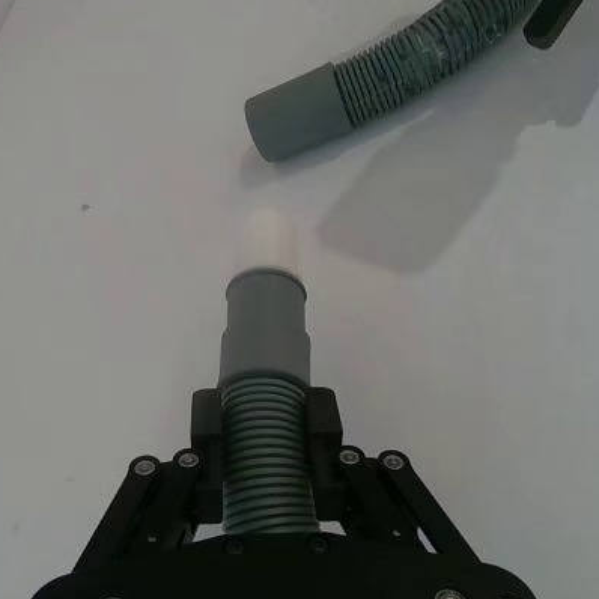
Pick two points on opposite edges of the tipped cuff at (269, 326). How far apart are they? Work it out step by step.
True span ≈ 2.3 cm
Endpoints: (226, 326), (304, 326)
Apparent span = 304 - 226 = 78 px
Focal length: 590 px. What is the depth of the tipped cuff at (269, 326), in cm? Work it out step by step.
Depth = focal length × true span / apparent span = 590 × 2.3 / 78 = 17.4 cm
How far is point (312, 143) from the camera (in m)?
0.287
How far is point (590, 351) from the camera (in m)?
0.202
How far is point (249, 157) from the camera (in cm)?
31.3
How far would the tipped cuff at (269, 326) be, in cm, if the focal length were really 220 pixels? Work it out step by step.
Depth = focal length × true span / apparent span = 220 × 2.3 / 78 = 6.5 cm
